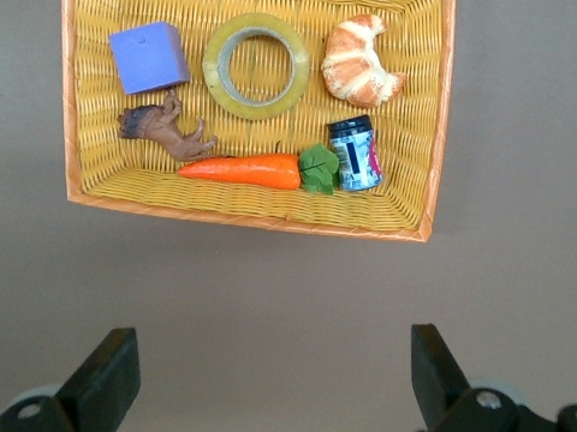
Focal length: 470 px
If the croissant were mistakenly moved to exactly where the tape is, would it shift to the left or right? Format: JSON
Answer: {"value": "left"}
Going straight to the croissant from the tape, does the wrist move toward the image's right or left side? Format: JSON
Answer: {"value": "right"}
